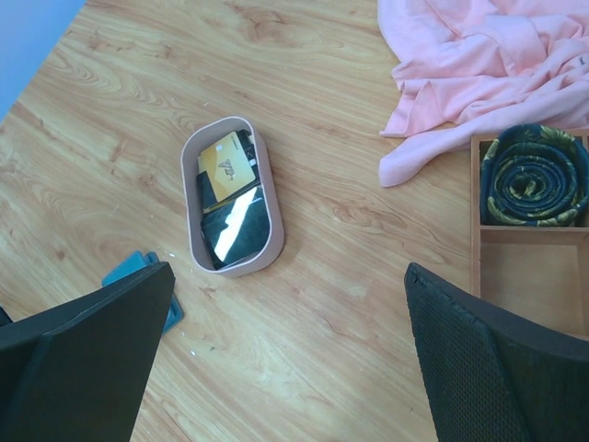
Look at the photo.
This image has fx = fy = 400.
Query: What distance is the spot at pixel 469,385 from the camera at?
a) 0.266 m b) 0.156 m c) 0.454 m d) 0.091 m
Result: d) 0.091 m
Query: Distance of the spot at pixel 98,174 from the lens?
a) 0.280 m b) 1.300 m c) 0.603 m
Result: c) 0.603 m
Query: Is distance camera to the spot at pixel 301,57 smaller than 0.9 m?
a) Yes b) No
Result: a) Yes
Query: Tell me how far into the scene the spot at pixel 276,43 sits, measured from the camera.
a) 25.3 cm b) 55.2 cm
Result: b) 55.2 cm
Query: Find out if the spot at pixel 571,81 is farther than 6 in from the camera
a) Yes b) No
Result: a) Yes
